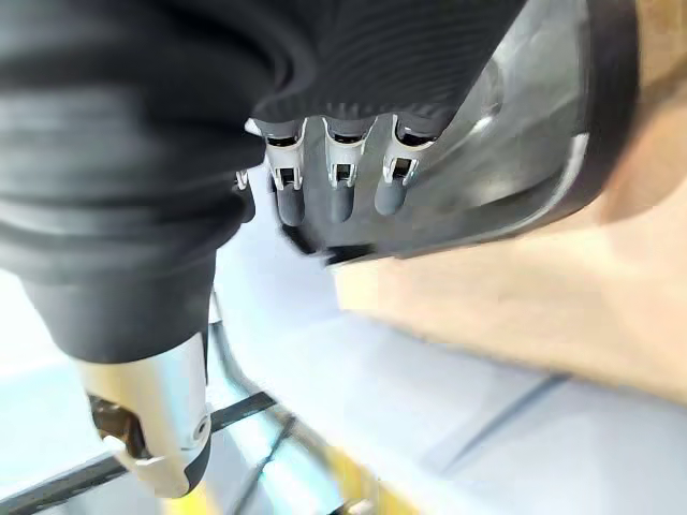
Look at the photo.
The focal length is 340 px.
What is the depth value of point <584, 189>?
about 12.5 cm

What's the depth to point <379, 113>?
about 8.6 cm

Depth check: which is nearer the camera, point <661, 67> or point <303, 208>?
point <661, 67>

What's the camera depth reading for point <119, 395>?
about 6.7 cm

distance camera point <622, 140>
about 12.1 cm

distance camera point <175, 246>
about 5.4 cm

